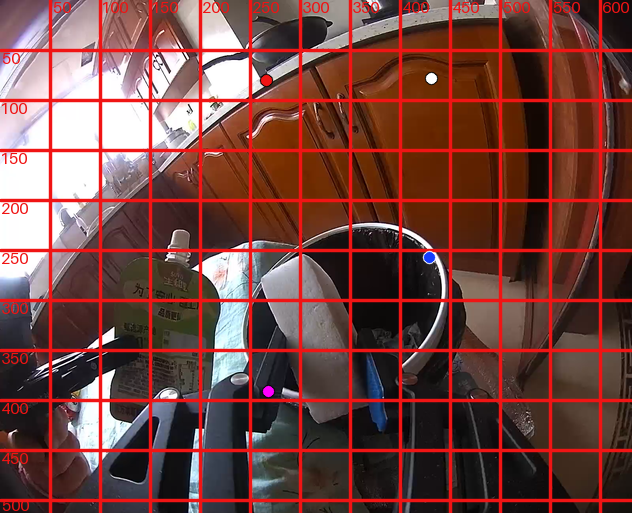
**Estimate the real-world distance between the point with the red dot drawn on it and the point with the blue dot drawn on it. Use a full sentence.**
Straight-line distance, the point with the red dot drawn on it to the point with the blue dot drawn on it: 63.7 centimeters.

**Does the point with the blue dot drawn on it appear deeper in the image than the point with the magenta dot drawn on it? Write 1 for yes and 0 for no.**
1

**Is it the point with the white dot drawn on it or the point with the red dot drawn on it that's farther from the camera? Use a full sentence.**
Measured from the camera, the farther of the point with the white dot drawn on it and the point with the red dot drawn on it is the point with the red dot drawn on it.

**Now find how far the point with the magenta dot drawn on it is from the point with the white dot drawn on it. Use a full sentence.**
In the real scene, the point with the white dot drawn on it and the point with the magenta dot drawn on it are separated by 56.8 centimeters, point to point.

